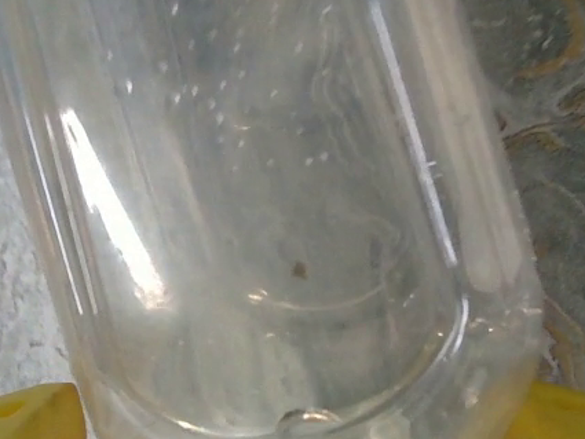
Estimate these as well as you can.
Is the surface at 26,110 at less than 30 centimeters from the camera?
yes
Is the surface at 194,180 at less than 20 centimeters from the camera?
yes
Is the surface at 209,37 at less than 20 centimeters from the camera?
yes
Is the surface at 559,355 at less than 24 centimeters from the camera?
yes
Is the surface at 545,361 at less than 6 centimeters from the camera?
no
Is the surface at 267,408 at less than 20 centimeters from the camera?
yes
Not the pixel distance, the real one: how far is the surface at 194,180 from the surface at 545,361?
~8.1 centimeters
the depth at the surface at 514,77?
~10.4 centimeters
